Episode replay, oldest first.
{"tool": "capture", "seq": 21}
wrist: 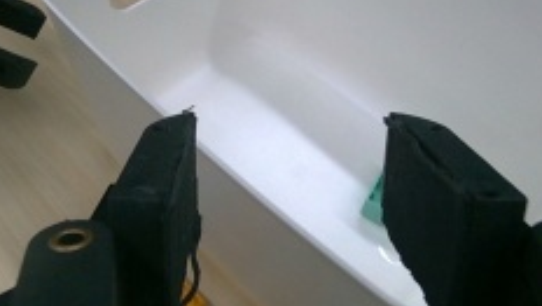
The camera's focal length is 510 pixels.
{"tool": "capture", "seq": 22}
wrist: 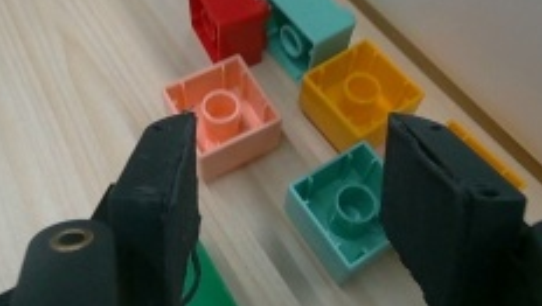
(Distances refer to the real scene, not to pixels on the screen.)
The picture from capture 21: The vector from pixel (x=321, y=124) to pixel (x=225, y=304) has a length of 0.142 metres.
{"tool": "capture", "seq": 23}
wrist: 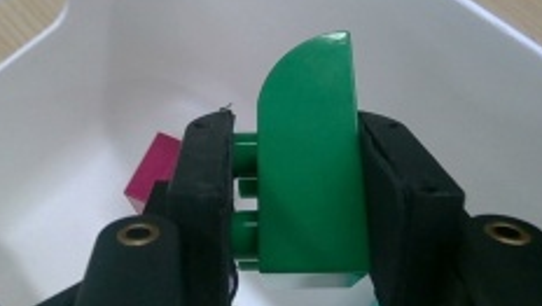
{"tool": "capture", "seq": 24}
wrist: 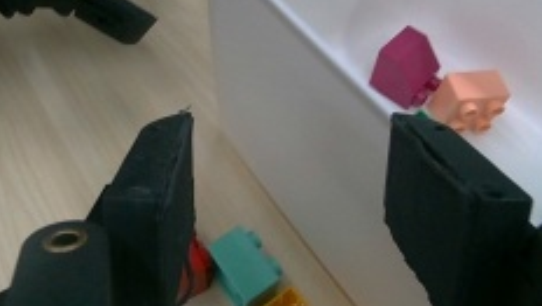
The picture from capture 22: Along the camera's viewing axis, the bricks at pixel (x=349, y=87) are 0.186 metres out.
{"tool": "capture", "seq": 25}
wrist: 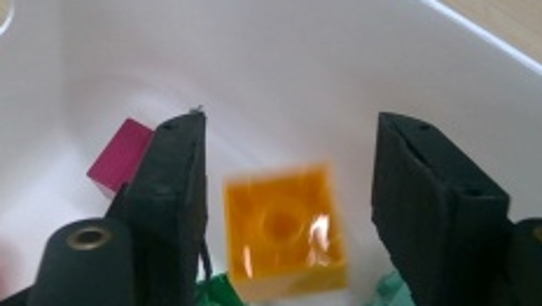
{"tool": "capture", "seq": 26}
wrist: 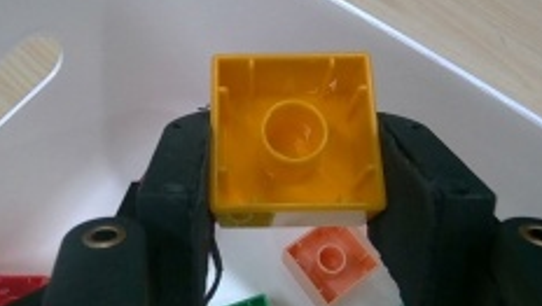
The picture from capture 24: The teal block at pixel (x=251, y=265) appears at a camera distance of 0.230 metres.
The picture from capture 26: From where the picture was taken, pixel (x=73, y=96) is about 0.221 metres away.
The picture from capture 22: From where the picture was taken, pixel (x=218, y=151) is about 0.167 metres away.
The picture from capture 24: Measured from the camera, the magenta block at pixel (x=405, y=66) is 0.293 metres away.
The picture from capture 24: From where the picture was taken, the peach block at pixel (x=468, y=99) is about 0.279 metres away.
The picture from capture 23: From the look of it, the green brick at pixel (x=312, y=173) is 0.095 metres from the camera.
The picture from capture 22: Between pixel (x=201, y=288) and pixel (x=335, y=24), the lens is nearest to pixel (x=201, y=288).
